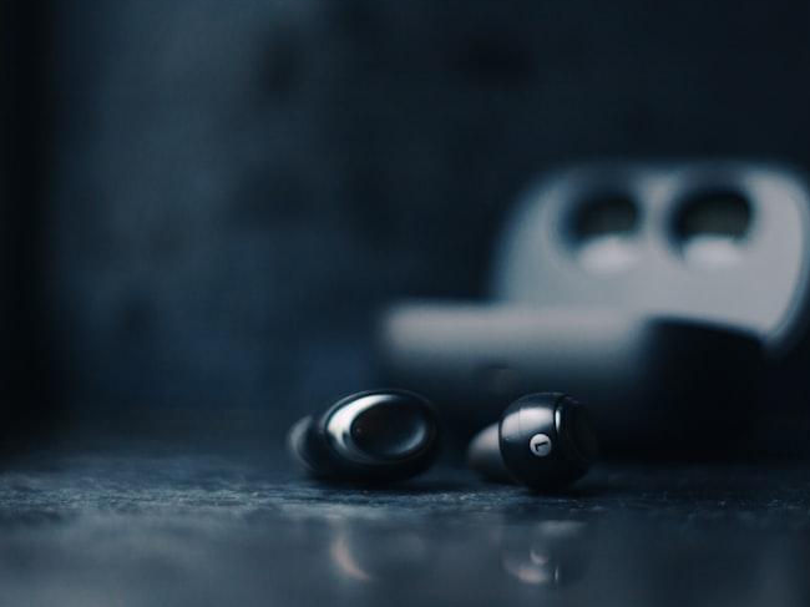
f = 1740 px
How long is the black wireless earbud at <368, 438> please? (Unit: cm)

Best guess, 2 cm.

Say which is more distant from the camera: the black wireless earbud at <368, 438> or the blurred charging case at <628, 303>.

That would be the blurred charging case.

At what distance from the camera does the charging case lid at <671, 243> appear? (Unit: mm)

Around 307 mm.

